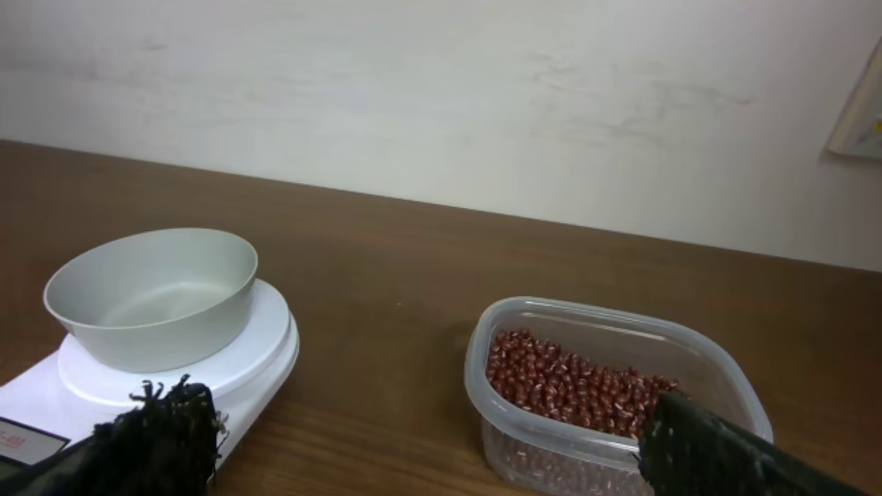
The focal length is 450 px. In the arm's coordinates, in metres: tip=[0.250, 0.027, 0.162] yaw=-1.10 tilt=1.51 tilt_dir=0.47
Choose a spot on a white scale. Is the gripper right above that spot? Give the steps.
White scale: at (65, 397)
Where the gripper would land: below the picture
Offset right in the picture ≈ -0.220 m
Offset up in the picture ≈ 0.126 m
Picture right, in the arm's axes = (cos(yaw), sin(yaw)) = (cos(-1.10), sin(-1.10)) = (0.454, -0.891)
Picture up, in the arm's axes = (-sin(yaw), cos(yaw)) = (0.891, 0.454)
Move = offset right * picture right + offset up * picture up = -0.220 * (0.454, -0.891) + 0.126 * (0.891, 0.454) = (0.012, 0.253) m
Target = tip + move = (0.250, 0.027) + (0.012, 0.253) = (0.262, 0.280) m
Length of the move = sqrt(0.012^2 + 0.253^2) = 0.253 m
Lined up (within 0.02 m)? 0.253 >= 0.02, so no
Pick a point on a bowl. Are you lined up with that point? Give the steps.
Bowl: at (148, 296)
Where the gripper would land: below the picture
Offset right in the picture ≈ -0.211 m
Offset up in the picture ≈ 0.207 m
Picture right, in the arm's axes = (cos(yaw), sin(yaw)) = (cos(-1.10), sin(-1.10)) = (0.454, -0.891)
Picture up, in the arm's axes = (-sin(yaw), cos(yaw)) = (0.891, 0.454)
Move = offset right * picture right + offset up * picture up = -0.211 * (0.454, -0.891) + 0.207 * (0.891, 0.454) = (0.089, 0.282) m
Target = tip + move = (0.250, 0.027) + (0.089, 0.282) = (0.339, 0.309) m
Length of the move = sqrt(0.089^2 + 0.282^2) = 0.296 m
Lined up (within 0.02 m)? 0.296 >= 0.02, so no
